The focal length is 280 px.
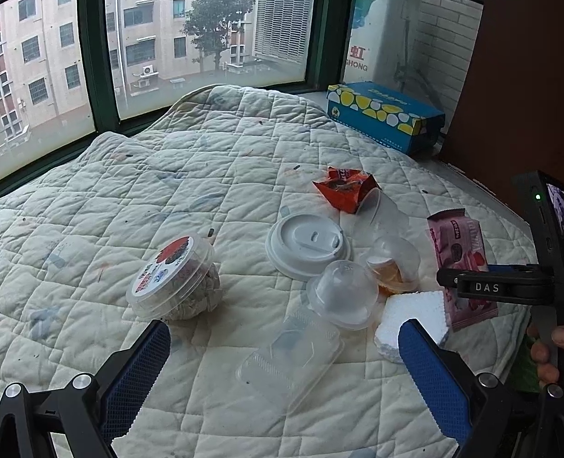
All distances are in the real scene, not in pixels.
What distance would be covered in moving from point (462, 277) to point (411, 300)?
0.056 meters

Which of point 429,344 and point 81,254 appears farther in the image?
point 81,254

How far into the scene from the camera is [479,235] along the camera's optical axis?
252mm

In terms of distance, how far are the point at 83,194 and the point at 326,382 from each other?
0.427m

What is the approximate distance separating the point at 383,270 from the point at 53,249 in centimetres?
39.7

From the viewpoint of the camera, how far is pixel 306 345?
0.229m

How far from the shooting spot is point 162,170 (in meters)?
0.411

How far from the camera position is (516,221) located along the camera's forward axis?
396mm

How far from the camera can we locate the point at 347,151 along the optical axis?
19.12 inches

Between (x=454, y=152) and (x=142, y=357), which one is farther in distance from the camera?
(x=454, y=152)

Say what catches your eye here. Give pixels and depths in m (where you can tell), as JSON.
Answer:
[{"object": "white cup lid", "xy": [306, 245], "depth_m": 0.293}, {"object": "orange wrapper", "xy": [347, 188], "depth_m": 0.358}, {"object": "red-labelled tub", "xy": [173, 280], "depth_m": 0.196}, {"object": "white quilt", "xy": [145, 188], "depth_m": 0.380}, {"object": "flat clear tray", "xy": [292, 353]}, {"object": "foam chunk", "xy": [412, 306], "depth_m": 0.228}]

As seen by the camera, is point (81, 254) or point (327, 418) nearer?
point (327, 418)

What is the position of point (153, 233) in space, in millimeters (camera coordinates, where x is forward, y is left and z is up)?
(315, 154, -4)

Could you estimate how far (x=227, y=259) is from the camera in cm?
29.5

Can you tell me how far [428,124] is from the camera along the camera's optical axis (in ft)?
1.557

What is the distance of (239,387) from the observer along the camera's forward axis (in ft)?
0.652

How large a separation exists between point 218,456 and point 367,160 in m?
0.467

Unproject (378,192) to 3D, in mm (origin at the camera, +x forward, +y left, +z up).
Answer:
(309, -110, 43)
